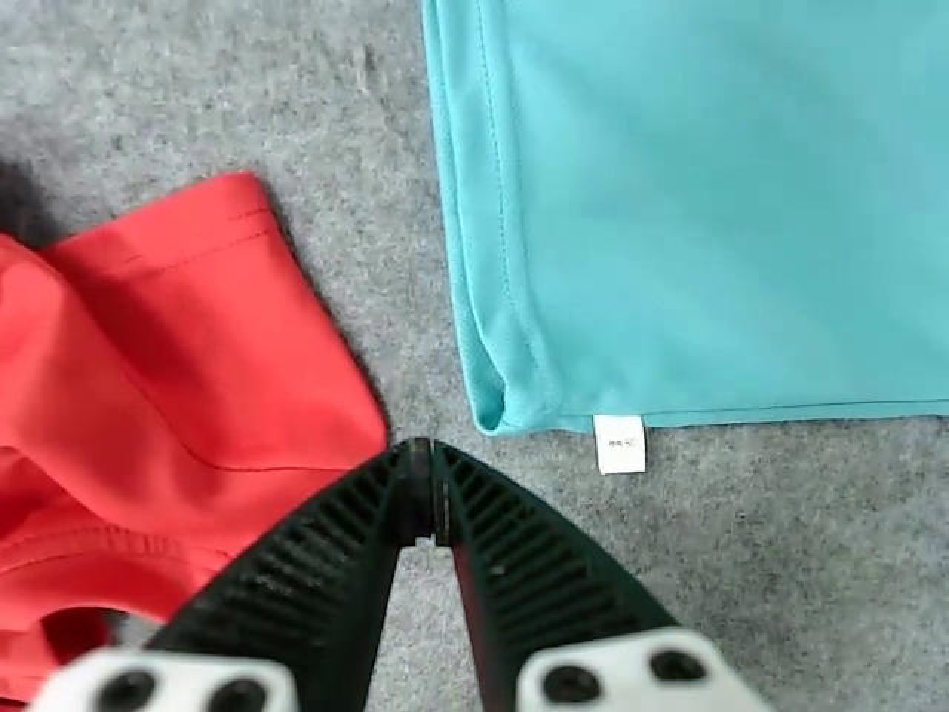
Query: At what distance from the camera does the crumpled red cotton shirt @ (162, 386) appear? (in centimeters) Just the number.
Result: 20.3
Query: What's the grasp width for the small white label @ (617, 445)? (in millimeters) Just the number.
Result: 15
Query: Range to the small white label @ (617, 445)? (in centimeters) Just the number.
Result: 21.1
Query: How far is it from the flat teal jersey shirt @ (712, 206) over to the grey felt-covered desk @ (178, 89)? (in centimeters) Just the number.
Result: 15.9
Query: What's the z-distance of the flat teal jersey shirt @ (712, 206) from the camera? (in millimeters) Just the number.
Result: 200
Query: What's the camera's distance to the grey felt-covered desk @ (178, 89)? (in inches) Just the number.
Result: 7.7
